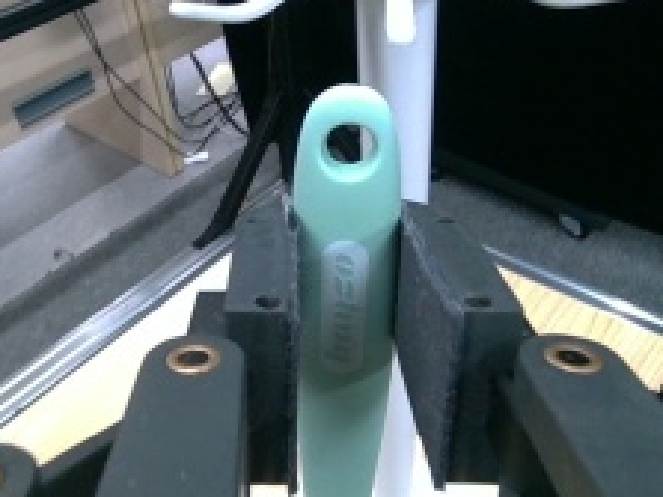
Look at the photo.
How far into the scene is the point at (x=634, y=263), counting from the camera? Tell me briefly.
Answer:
Maybe 1.53 meters.
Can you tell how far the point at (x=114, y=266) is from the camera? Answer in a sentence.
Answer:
Its depth is about 1.63 meters.
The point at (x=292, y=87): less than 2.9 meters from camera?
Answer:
Yep.
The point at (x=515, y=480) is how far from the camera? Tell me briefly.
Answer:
Looks like 0.08 meters.
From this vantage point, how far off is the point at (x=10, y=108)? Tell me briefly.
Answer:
About 1.43 meters.
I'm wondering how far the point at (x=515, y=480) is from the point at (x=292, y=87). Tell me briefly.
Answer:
Looks like 1.57 meters.
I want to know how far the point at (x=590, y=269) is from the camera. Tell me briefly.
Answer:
Looks like 1.53 meters.
